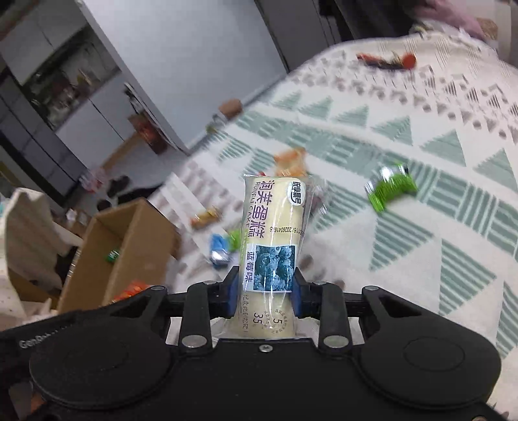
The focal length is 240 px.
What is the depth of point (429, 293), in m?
0.170
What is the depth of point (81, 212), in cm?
145.8
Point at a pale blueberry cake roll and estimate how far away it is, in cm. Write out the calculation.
Position in the image: (270, 240)
Opposite edges: (240, 254), (297, 260)
Apparent size = sqrt((297 - 240)**2 + (260 - 254)**2) = 57 px
True size ~ 3.1 cm
Depth = focal length * true size / apparent size = 240 * 3.1 / 57 = 13.1 cm
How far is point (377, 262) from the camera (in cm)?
21.4
